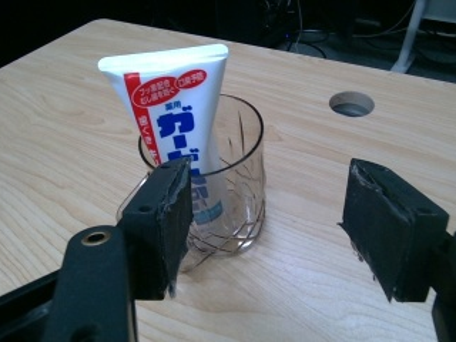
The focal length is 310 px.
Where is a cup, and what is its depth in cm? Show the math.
Pixel: (224, 237)
Edges: (221, 256), (239, 98)
Apparent span = sqrt((239 - 221)^2 + (256 - 98)^2) = 159 px
True span: about 11.7 cm
Depth = focal length * true span / apparent span = 310 * 11.7 / 159 = 22.8 cm
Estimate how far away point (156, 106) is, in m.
0.153
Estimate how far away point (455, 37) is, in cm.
158.2
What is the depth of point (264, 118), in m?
0.349
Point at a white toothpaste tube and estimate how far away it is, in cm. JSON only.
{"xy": [167, 81], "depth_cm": 14.6}
